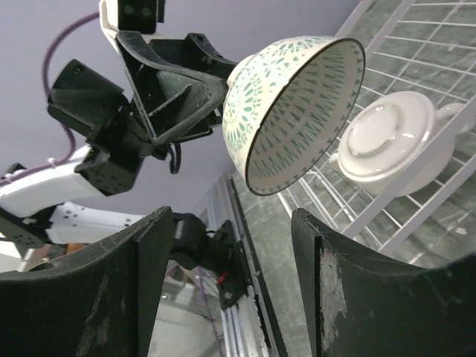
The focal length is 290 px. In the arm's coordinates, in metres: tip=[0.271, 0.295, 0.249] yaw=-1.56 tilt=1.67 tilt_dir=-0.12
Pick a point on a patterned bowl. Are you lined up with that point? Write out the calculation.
Patterned bowl: pixel (291, 97)
Going straight down, the gripper lands at: (463, 326)
Error right in the image ≈ 0.028 m, after correcting for the viewing angle (in raw pixels, the point is left of the landing spot)
Error up in the image ≈ 0.121 m
Image right, in the arm's axes = (cos(yaw), sin(yaw)) = (cos(-1.56), sin(-1.56)) = (0.011, -1.000)
Image up, in the arm's axes = (-sin(yaw), cos(yaw)) = (1.000, 0.011)
Move = error right * image right + error up * image up = 0.028 * (0.011, -1.000) + 0.121 * (1.000, 0.011) = (0.121, -0.027) m
Target = tip + move = (0.271, 0.295) + (0.121, -0.027) = (0.392, 0.268) m
Length of the move = sqrt(0.121^2 + (-0.027)^2) = 0.124 m
Lined up (within 0.02 m)? 0.124 >= 0.02, so no
